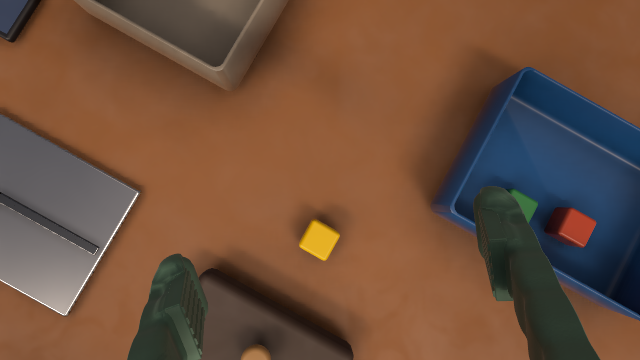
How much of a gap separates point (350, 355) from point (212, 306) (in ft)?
0.376

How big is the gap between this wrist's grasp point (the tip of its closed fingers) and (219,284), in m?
0.158

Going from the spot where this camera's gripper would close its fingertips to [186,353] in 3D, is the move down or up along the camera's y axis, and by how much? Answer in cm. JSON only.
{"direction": "down", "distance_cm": 3.2}

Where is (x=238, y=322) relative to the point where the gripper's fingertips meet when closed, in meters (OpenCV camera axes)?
(-0.070, 0.078, 0.121)

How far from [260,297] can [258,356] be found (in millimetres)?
45

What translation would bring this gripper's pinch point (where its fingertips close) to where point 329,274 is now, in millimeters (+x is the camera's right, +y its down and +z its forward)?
(2, 48, 154)

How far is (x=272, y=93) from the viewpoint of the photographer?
1.097 feet

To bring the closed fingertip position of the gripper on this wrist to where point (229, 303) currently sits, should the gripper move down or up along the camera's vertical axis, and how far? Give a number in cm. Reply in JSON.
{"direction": "down", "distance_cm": 6.3}

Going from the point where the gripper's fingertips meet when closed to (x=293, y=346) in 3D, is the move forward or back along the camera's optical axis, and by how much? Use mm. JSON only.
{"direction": "forward", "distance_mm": 122}

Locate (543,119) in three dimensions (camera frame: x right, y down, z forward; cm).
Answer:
(19.8, -5.4, 33.8)

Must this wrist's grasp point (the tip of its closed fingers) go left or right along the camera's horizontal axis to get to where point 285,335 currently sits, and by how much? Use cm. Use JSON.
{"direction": "left", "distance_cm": 3.3}

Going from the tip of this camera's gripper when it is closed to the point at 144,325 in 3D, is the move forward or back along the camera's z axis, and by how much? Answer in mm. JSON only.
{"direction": "back", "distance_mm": 40}

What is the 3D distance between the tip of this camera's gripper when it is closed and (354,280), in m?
0.165

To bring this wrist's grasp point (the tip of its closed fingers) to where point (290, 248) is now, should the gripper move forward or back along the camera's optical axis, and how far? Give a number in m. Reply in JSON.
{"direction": "forward", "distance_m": 0.154}

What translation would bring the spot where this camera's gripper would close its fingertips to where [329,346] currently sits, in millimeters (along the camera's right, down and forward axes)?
(1, 97, 124)

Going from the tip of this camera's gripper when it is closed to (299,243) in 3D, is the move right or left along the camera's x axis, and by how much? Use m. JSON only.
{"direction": "left", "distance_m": 0.023}

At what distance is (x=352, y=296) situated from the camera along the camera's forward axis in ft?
1.073

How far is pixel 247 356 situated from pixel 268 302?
43 mm

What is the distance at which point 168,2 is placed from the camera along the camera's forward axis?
0.332 meters

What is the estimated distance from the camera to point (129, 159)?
327 mm
